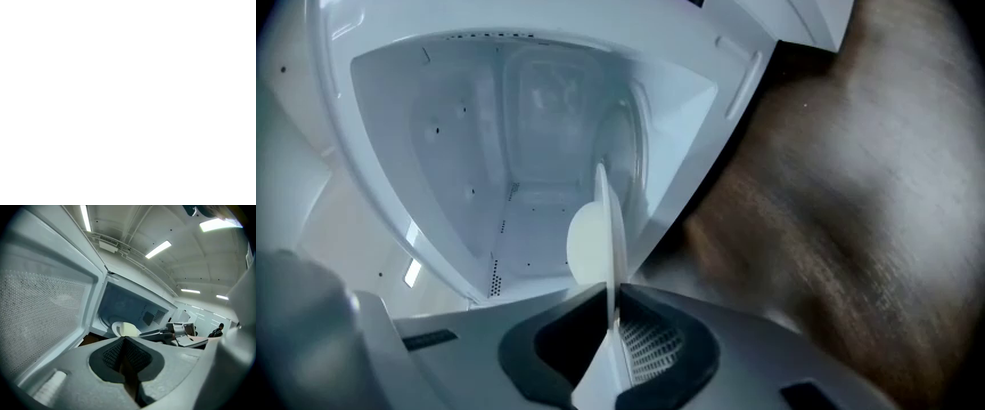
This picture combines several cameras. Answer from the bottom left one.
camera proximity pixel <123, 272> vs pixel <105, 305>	pixel <105, 305>
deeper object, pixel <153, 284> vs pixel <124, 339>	pixel <153, 284>
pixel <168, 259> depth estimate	245.8 centimeters
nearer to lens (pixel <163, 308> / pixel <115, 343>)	pixel <115, 343>
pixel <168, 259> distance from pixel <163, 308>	387.1 centimeters
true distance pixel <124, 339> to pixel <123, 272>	362.1 centimeters
